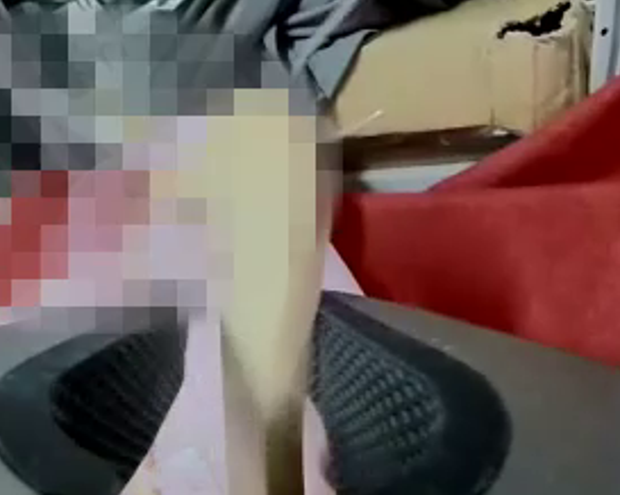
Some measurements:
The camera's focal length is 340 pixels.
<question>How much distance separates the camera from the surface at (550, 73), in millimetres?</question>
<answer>Approximately 175 millimetres.</answer>
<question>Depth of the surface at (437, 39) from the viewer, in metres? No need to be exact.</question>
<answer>Approximately 0.19 metres.</answer>
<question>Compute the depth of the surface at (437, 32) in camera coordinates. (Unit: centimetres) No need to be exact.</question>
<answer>Approximately 19 centimetres.</answer>
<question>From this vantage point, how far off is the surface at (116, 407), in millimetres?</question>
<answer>Approximately 89 millimetres.</answer>
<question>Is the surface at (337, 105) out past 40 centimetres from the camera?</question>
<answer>No.</answer>
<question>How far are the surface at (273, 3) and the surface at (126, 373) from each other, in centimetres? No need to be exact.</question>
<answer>Approximately 25 centimetres.</answer>
